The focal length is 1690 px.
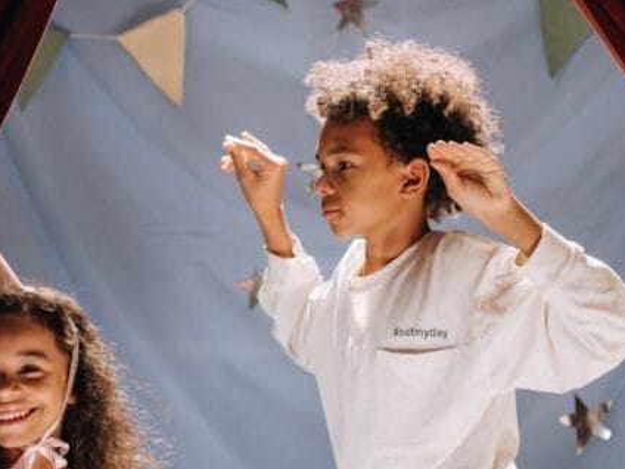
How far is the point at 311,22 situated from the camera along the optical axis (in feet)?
12.1

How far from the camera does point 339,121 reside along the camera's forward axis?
2.95 meters

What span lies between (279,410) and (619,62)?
1.44 meters

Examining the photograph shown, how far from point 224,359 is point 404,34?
806 millimetres

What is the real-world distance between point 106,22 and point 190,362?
29.7 inches

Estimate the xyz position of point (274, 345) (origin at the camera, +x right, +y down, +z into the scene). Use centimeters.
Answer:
(-8, 24, 369)

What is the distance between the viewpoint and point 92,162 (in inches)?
143

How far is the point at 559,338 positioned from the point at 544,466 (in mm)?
1027

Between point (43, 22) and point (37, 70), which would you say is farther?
point (37, 70)

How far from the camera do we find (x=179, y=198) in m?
3.67

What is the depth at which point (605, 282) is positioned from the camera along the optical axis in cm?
256

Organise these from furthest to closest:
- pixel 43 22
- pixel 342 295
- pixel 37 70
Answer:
pixel 37 70 → pixel 342 295 → pixel 43 22

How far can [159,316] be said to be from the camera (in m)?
3.64

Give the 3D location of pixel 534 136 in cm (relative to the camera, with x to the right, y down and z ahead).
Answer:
(48, -21, 365)

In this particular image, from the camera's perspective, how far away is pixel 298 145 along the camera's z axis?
12.1 feet

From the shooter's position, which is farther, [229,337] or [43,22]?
[229,337]

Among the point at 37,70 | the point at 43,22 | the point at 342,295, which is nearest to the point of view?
the point at 43,22

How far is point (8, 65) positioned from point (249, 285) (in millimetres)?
1269

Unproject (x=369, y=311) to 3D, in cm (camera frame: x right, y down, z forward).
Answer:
(10, 13, 289)

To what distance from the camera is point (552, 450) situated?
363cm

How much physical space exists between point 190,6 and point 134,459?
120 centimetres

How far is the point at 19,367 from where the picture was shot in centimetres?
269

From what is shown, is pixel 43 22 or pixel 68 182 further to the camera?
pixel 68 182
